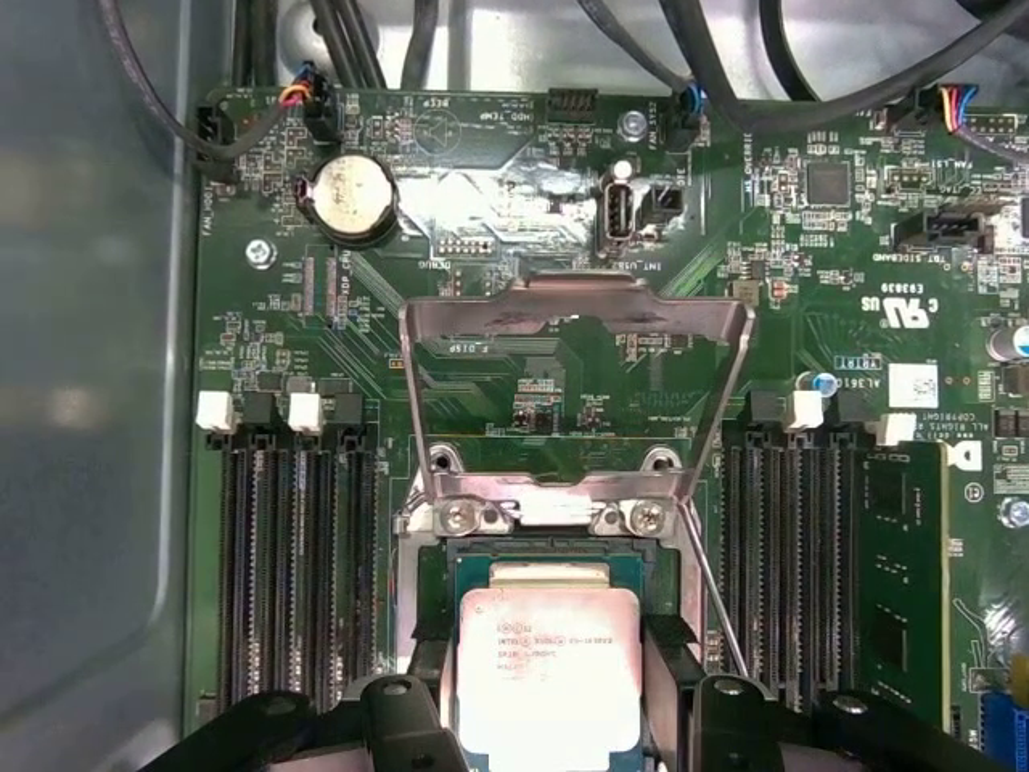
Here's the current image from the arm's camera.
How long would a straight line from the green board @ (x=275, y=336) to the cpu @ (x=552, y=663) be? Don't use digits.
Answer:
Ten centimetres
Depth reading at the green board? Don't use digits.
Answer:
Sixteen centimetres
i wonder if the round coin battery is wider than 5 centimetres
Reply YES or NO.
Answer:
NO
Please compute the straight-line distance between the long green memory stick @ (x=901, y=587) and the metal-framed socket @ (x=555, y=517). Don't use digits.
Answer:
Eight centimetres
